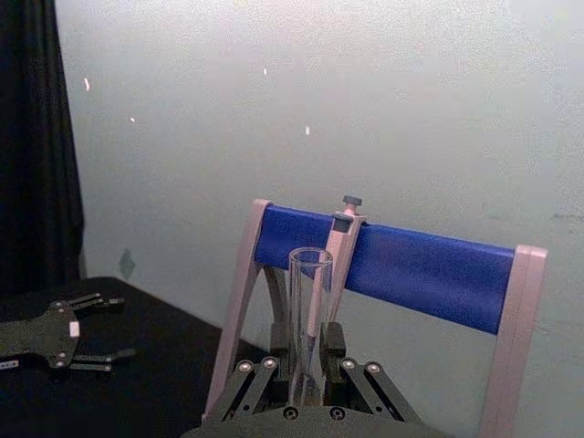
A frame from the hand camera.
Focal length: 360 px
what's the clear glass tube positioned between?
It's between the two dark fingers of the gripper at the bottom of the view.
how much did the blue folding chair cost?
Can't tell the price from a photo.
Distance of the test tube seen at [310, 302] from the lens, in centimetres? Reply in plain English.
13.6 cm or so.
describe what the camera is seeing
A gripper holds a clear glass tube upright in front of a blue-backed folding chair, with another gripper over a black surface on the left and a pale grey wall behind.
